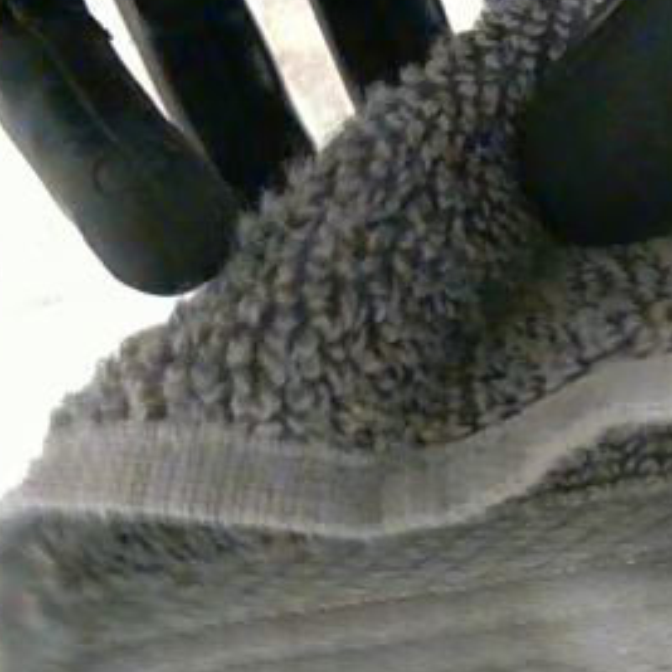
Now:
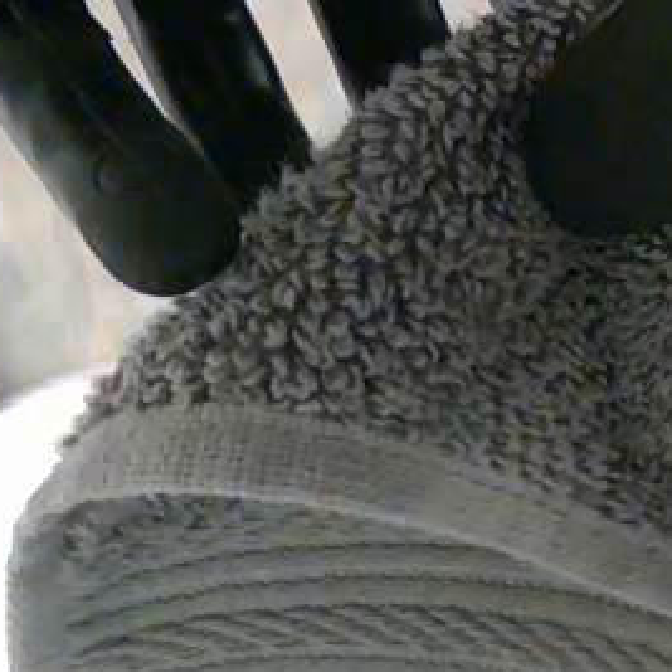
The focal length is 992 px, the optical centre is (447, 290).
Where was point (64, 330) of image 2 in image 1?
out of view
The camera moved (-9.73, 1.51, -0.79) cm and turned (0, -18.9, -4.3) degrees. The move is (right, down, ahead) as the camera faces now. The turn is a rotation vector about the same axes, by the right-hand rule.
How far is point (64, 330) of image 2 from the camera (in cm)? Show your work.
In image 1: out of view, so can't triangulate
Depth ≈ 68.1 cm
